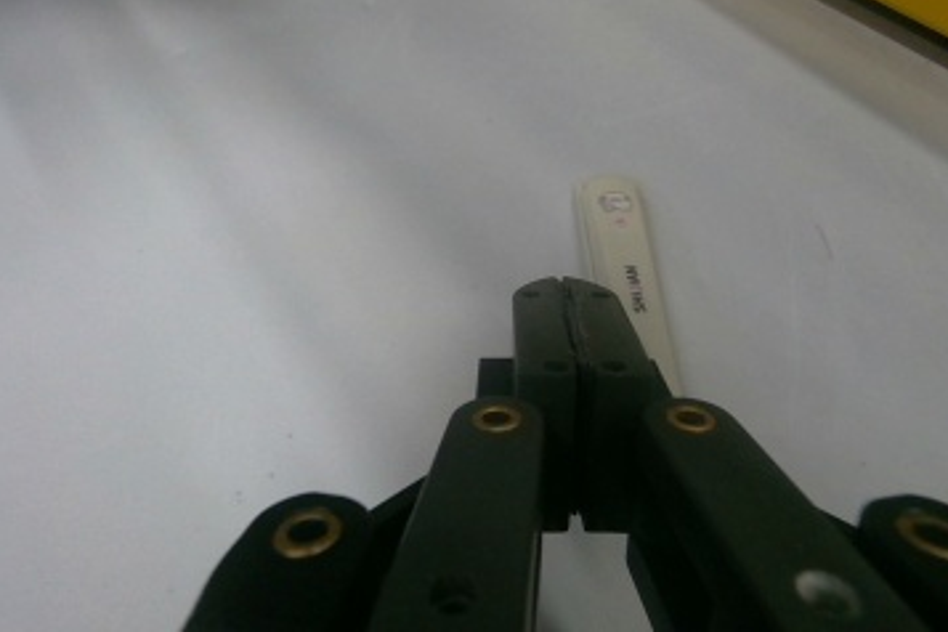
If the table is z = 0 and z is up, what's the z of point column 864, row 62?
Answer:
Its height is 0.0 cm.
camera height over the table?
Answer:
The camera is at 10.3 cm.
